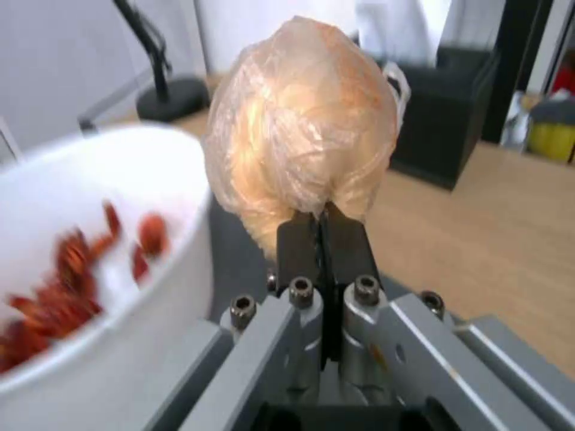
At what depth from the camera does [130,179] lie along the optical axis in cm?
31.3

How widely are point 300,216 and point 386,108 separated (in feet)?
0.174

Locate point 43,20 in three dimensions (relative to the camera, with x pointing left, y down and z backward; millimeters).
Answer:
(636, -380, -757)

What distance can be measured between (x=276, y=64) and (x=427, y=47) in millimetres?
282

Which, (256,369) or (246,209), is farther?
(246,209)

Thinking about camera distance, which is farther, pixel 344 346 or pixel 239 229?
pixel 239 229

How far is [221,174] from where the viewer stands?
13.8cm

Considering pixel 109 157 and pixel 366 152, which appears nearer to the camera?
pixel 366 152

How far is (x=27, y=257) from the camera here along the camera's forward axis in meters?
0.276

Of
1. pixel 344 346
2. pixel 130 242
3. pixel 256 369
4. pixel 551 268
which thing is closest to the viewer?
pixel 256 369

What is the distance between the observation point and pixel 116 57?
89.4 centimetres

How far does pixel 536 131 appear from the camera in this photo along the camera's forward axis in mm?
565

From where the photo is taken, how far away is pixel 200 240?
0.687ft

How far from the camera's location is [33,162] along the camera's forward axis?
280mm

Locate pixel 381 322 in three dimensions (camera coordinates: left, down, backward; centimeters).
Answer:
(-2.6, 2.3, -8.2)

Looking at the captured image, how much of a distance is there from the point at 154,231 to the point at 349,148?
0.833 feet

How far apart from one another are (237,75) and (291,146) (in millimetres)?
44

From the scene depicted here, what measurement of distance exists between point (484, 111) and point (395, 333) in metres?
0.388

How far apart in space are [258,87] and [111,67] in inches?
38.38

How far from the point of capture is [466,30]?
549 mm

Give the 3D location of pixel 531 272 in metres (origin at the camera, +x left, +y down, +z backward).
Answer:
(-0.220, 0.039, -0.261)

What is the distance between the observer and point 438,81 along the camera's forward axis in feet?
1.029

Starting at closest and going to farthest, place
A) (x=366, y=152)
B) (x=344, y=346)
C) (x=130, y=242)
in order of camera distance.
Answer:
1. (x=344, y=346)
2. (x=366, y=152)
3. (x=130, y=242)
